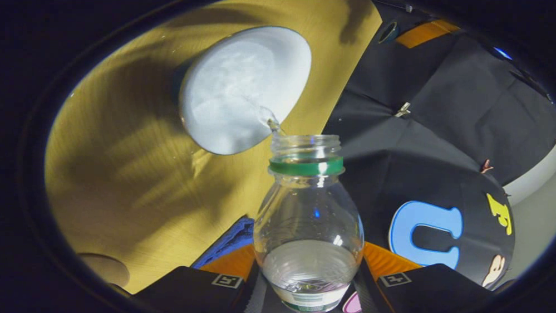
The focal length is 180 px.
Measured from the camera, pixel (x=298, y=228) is 78 millimeters away.
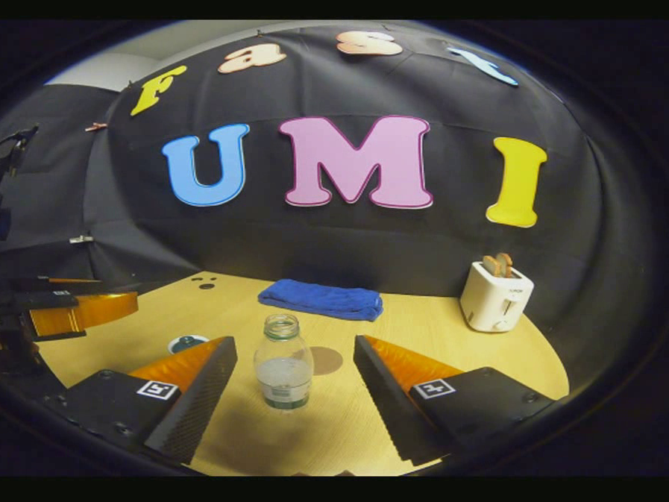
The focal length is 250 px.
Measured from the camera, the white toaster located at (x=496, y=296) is 453 millimeters away.
